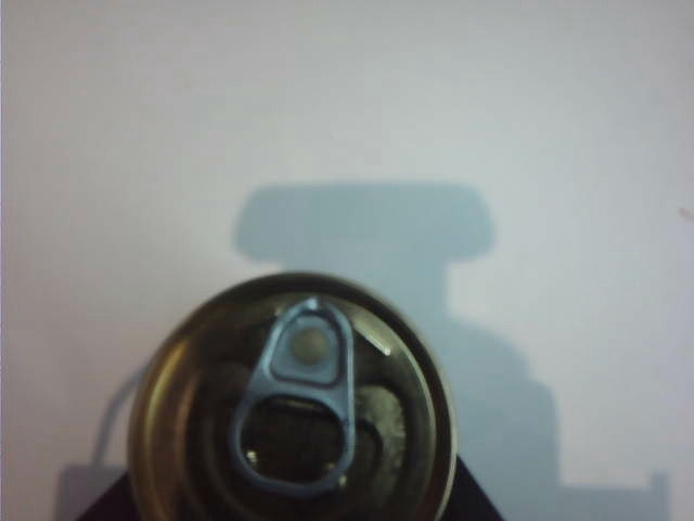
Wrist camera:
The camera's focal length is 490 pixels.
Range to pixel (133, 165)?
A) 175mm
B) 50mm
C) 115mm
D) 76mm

A) 175mm

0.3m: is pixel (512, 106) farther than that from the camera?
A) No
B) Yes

A) No

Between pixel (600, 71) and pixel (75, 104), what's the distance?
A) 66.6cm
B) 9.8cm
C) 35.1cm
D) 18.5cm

D) 18.5cm

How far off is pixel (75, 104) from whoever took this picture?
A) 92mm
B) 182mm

B) 182mm

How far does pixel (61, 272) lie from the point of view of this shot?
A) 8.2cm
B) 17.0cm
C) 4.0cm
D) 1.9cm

B) 17.0cm

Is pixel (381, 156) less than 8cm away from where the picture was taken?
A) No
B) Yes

A) No

